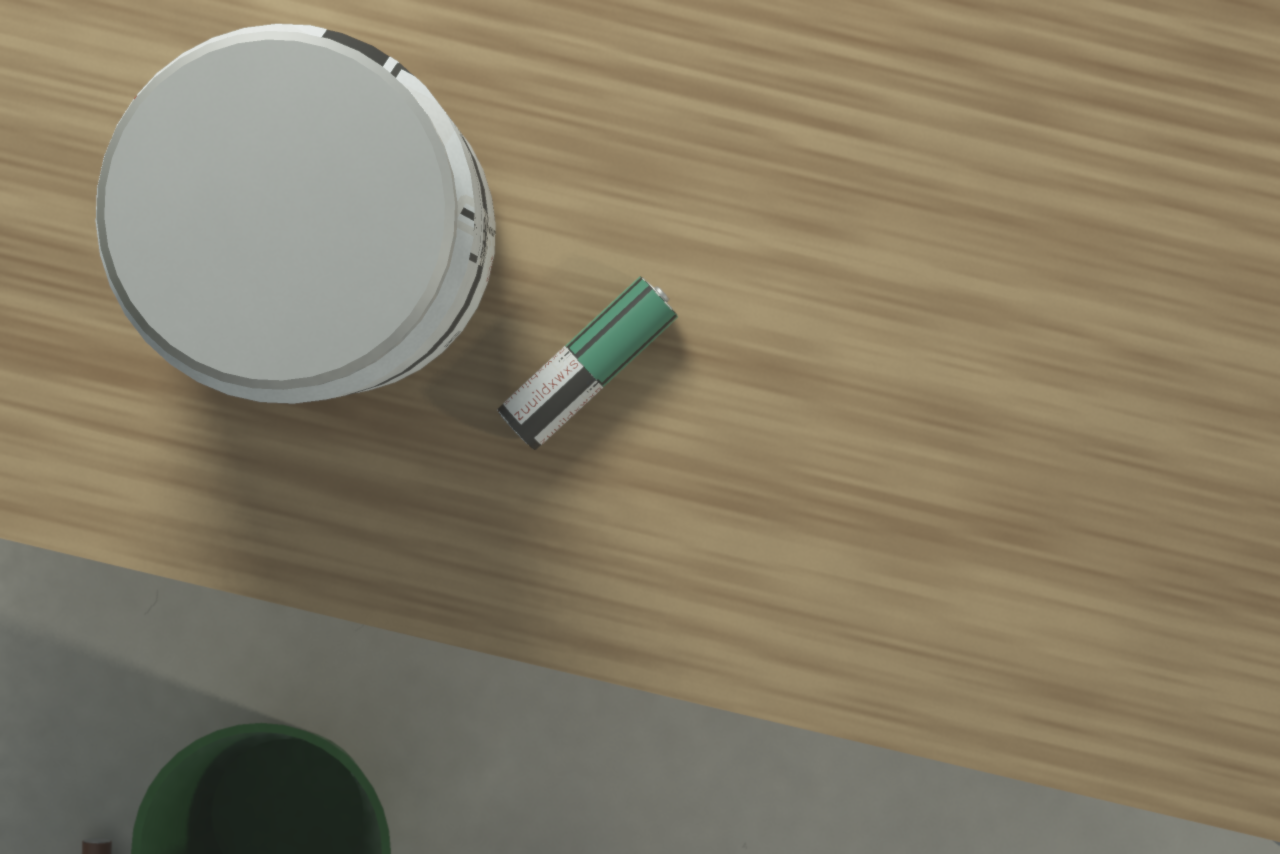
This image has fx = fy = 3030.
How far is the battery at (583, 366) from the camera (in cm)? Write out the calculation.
Real size ≈ 5.1 cm
Opposite edges: (515, 430), (663, 292)
Size in pixels = √((663 - 515)² + (430 - 292)²) = 202 px
Depth = focal length · real size / size in pixels = 3030 · 5.1 / 202 = 76.5 cm
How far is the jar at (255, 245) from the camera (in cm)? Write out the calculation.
Real size ≈ 8.1 cm
Opposite edges: (141, 334), (439, 105)
Size in pixels = √((439 - 141)² + (334 - 105)²) = 376 px
Depth = focal length · real size / size in pixels = 3030 · 8.1 / 376 = 65.3 cm
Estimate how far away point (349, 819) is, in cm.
108.0
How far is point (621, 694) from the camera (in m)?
1.083
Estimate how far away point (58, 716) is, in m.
1.082
